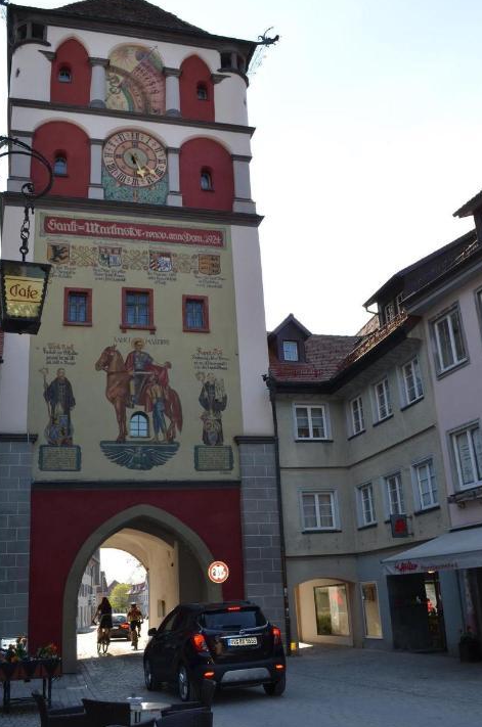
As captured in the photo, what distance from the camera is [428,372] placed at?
22.6m

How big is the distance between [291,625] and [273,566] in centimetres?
182

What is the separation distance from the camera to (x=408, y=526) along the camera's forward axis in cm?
2356

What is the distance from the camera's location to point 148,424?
2608cm

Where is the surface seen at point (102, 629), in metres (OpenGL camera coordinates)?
(-4.97, -9.56, -29.58)

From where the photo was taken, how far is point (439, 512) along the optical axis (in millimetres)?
21988

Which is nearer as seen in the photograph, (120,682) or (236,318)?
(120,682)

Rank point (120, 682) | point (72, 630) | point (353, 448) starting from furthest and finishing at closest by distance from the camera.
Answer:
1. point (353, 448)
2. point (72, 630)
3. point (120, 682)

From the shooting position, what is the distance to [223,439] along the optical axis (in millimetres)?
26690

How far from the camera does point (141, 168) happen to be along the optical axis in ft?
97.3

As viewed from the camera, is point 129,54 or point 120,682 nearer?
point 120,682

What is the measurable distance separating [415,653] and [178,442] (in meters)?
9.37

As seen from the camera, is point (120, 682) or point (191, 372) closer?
point (120, 682)

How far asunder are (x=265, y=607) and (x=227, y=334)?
9.00m

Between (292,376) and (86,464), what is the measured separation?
314 inches

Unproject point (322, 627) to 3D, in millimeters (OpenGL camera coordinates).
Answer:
(2991, -9656, -30249)

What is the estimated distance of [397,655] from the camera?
74.7 ft

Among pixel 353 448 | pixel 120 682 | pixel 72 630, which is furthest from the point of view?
pixel 353 448

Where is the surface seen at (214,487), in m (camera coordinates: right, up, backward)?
(-0.85, -3.93, -26.17)

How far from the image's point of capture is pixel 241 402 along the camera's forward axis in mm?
27268

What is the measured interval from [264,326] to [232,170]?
661 cm

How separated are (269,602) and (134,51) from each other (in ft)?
69.1

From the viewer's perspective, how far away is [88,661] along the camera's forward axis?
26.4 meters
